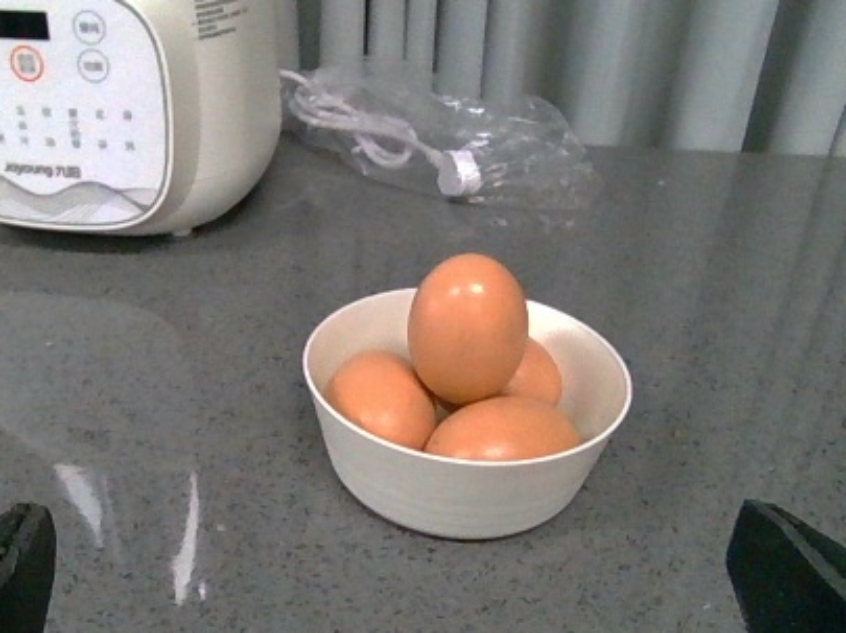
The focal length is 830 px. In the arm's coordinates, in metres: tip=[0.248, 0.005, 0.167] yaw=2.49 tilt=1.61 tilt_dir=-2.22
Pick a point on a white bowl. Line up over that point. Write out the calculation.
White bowl: at (458, 494)
Going straight down, the gripper lands: below the image
Offset right in the image ≈ 0.038 m
Offset up in the image ≈ 0.137 m
Image right, in the arm's axes = (cos(yaw), sin(yaw)) = (cos(2.49), sin(2.49)) = (-0.795, 0.606)
Image up, in the arm's axes = (-sin(yaw), cos(yaw)) = (-0.606, -0.795)
Move = offset right * image right + offset up * image up = 0.038 * (-0.795, 0.606) + 0.137 * (-0.606, -0.795) = (-0.113, -0.086) m
Target = tip + move = (0.248, 0.005) + (-0.113, -0.086) = (0.135, -0.081) m
Distance to move = sqrt((-0.113)^2 + (-0.086)^2) = 0.142 m
Lined up to begin with (within 0.02 m)? 0.142 >= 0.02, so no
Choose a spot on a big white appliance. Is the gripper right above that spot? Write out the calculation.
Big white appliance: at (88, 61)
Going straight down, the gripper lands: below the image
Offset right in the image ≈ -0.123 m
Offset up in the image ≈ 0.363 m
Image right, in the arm's axes = (cos(yaw), sin(yaw)) = (cos(2.49), sin(2.49)) = (-0.795, 0.606)
Image up, in the arm's axes = (-sin(yaw), cos(yaw)) = (-0.606, -0.795)
Move = offset right * image right + offset up * image up = -0.123 * (-0.795, 0.606) + 0.363 * (-0.606, -0.795) = (-0.122, -0.363) m
Target = tip + move = (0.248, 0.005) + (-0.122, -0.363) = (0.126, -0.358) m
Distance to move = sqrt((-0.122)^2 + (-0.363)^2) = 0.383 m
Lined up (within 0.02 m)? 0.383 >= 0.02, so no
